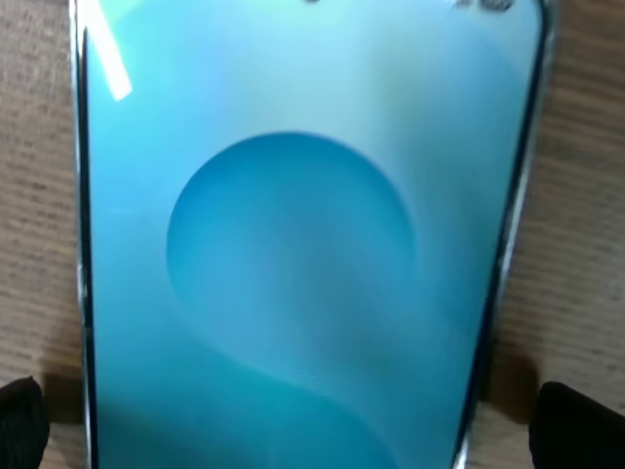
From the viewpoint of this photo, the spot at 31,203 is 8.7 centimetres away.
Relative to the camera, the spot at 273,262 sits at a depth of 8.4 centimetres.
Measured from the camera, the spot at 317,457 is 9.5 centimetres away.
The camera's distance to the spot at 277,181 comes out to 8.1 centimetres.
From the lens, the spot at 194,209 is about 8.2 centimetres away.
